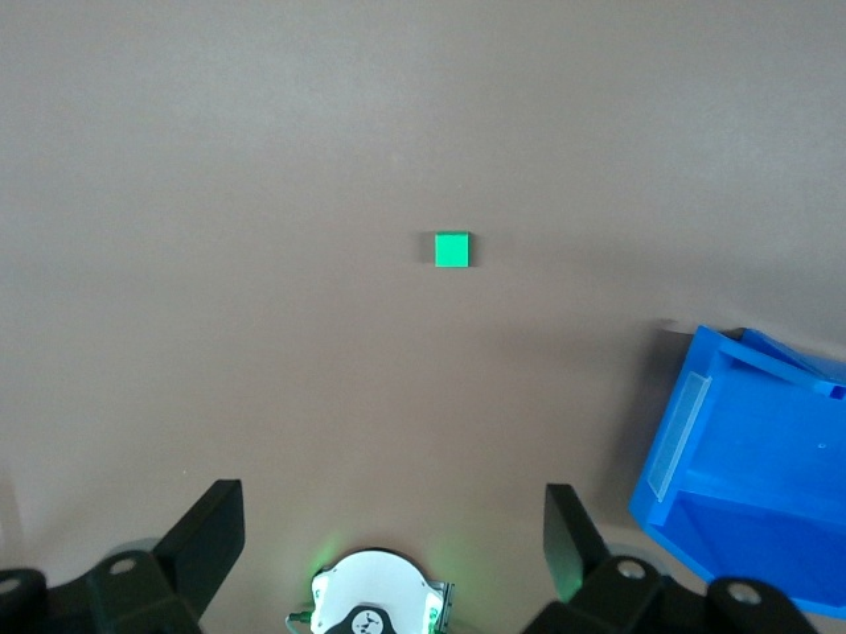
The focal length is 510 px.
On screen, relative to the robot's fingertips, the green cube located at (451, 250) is higher.
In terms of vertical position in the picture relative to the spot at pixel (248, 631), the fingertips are further up.
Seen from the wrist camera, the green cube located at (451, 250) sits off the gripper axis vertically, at 10.6 cm up.
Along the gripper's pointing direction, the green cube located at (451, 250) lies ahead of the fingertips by 39.7 cm.
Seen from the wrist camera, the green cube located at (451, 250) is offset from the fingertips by 3.6 cm to the right.
